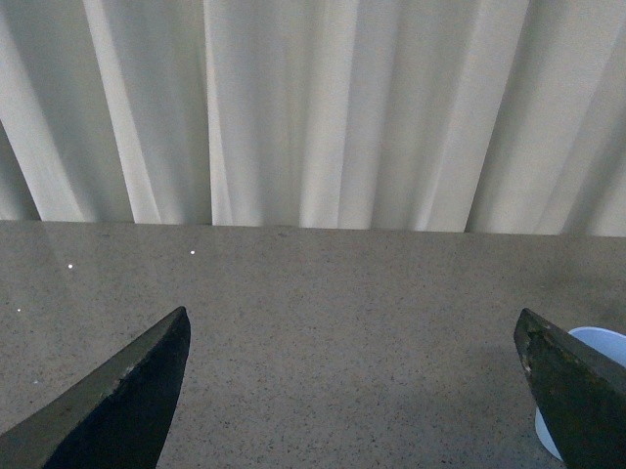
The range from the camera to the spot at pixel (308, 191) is 0.64 m.
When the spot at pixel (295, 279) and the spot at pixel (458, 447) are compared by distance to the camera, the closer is the spot at pixel (458, 447).
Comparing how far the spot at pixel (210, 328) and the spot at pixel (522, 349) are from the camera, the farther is the spot at pixel (210, 328).
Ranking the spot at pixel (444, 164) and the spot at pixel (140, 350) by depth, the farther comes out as the spot at pixel (444, 164).
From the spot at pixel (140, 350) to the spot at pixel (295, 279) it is 0.47 m.
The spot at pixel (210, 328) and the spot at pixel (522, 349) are 0.41 m apart.
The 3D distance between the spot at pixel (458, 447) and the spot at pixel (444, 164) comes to 0.40 m.
